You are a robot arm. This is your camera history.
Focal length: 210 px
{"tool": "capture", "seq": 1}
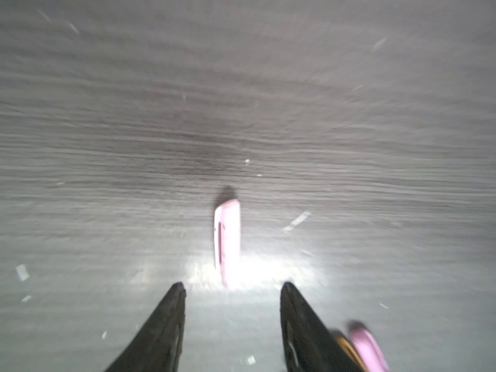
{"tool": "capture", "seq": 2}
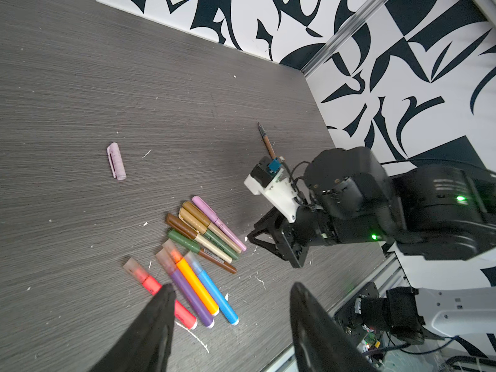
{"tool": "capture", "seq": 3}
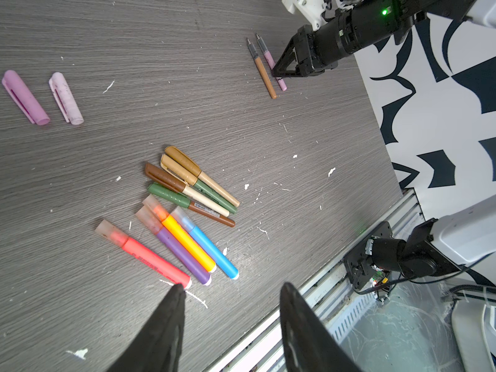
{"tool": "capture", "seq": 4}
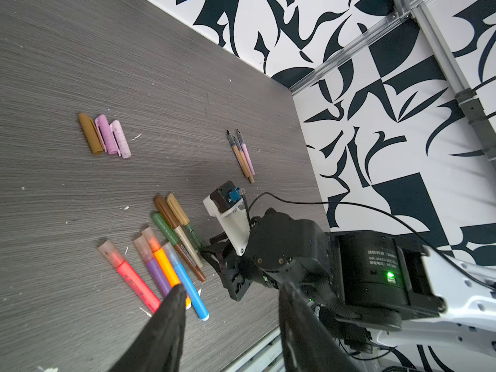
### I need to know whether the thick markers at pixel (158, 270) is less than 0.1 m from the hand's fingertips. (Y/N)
N

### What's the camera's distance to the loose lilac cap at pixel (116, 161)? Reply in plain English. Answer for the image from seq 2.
From the lens, the loose lilac cap at pixel (116, 161) is about 0.328 m away.

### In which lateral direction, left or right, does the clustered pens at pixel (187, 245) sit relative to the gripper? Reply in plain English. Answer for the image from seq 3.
Horizontally, the clustered pens at pixel (187, 245) is offset from the gripper to the left.

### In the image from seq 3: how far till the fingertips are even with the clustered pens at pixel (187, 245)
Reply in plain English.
Along the gripper's pointing direction, the clustered pens at pixel (187, 245) lies ahead of the fingertips by 0.151 m.

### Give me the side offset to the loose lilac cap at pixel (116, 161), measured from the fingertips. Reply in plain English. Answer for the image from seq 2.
Centering the tool tip on the loose lilac cap at pixel (116, 161) calls for a sideways translation of 0.177 m left.

